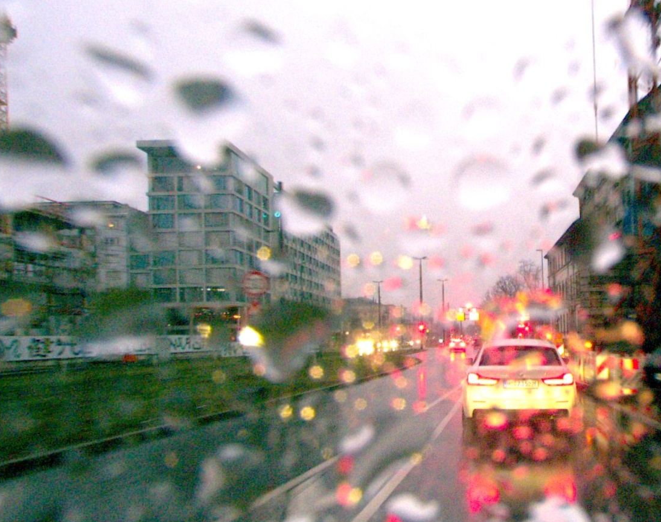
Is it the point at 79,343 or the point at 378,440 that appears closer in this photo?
the point at 378,440

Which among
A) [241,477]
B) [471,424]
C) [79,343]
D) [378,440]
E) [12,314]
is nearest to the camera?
[471,424]

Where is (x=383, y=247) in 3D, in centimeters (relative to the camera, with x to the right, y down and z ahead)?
(131, -31, 1384)

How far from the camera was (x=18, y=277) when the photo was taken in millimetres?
69383

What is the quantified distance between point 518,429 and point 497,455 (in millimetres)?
457

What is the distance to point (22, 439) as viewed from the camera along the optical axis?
999cm

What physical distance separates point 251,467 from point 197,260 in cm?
461

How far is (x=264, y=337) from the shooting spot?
13922 millimetres

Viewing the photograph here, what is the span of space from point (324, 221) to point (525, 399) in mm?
7366

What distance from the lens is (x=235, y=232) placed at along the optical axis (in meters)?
14.1

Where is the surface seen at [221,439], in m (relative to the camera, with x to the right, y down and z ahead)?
(-2.18, 3.83, 13.46)

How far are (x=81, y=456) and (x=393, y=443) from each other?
13.2 ft

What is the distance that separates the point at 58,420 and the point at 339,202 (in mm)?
7151

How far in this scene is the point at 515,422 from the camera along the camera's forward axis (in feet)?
25.4

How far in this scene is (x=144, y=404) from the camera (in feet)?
51.0

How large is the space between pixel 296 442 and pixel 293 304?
306 centimetres

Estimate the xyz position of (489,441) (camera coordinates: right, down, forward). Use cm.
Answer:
(219, 246, 770)

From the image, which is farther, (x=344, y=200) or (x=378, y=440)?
(x=344, y=200)

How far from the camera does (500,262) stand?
242 ft

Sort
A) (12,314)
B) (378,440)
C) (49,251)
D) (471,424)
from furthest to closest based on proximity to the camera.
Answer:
(49,251) > (12,314) > (378,440) > (471,424)

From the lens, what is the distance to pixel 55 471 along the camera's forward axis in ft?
26.5

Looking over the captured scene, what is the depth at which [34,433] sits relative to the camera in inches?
425

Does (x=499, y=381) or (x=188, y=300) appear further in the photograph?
(x=188, y=300)
